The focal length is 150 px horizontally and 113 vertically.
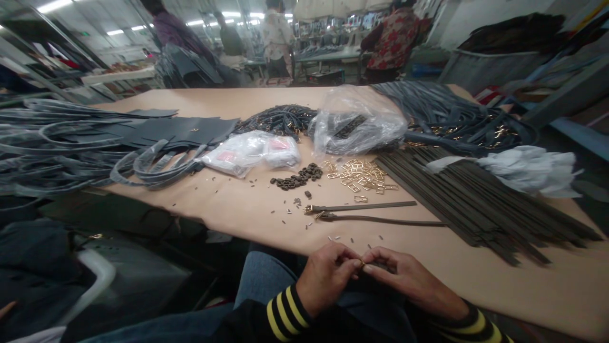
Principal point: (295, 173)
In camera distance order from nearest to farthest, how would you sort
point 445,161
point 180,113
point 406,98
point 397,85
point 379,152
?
point 445,161 → point 379,152 → point 406,98 → point 397,85 → point 180,113

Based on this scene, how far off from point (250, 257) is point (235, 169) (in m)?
0.304

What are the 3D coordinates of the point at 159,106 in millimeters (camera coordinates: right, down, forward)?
(-1270, -836, 1415)

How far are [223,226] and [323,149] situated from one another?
14.78 inches

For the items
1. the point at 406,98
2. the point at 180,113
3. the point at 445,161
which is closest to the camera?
the point at 445,161

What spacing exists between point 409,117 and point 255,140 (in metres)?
0.640

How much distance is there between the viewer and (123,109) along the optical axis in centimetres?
140.9

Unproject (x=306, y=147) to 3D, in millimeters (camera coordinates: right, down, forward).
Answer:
(43, -130, 550)

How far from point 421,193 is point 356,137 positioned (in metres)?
0.255

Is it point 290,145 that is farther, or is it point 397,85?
point 397,85

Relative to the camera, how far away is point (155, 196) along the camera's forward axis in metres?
0.446

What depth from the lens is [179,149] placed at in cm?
59.0

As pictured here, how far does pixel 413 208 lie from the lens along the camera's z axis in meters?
0.335

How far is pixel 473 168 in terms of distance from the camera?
35.3 cm

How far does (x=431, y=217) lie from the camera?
31.4 cm

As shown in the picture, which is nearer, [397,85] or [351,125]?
[351,125]

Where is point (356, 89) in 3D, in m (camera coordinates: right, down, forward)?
(0.149, -0.274, 0.368)

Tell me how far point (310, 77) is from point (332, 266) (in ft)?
8.722

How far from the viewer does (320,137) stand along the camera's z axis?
46.4 centimetres

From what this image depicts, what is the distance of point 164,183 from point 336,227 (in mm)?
515

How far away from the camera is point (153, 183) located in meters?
0.451

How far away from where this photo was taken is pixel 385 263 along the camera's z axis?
238 mm

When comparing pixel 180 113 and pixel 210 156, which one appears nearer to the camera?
pixel 210 156
